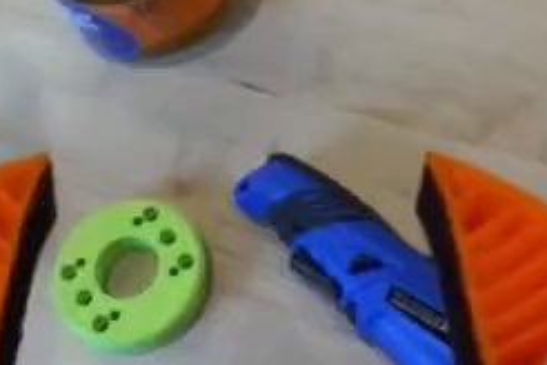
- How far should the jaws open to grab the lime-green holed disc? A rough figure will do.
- 90 millimetres.
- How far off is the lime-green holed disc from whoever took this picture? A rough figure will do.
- 450 millimetres.
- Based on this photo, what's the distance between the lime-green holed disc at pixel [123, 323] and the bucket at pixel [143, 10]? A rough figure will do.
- 191 millimetres.
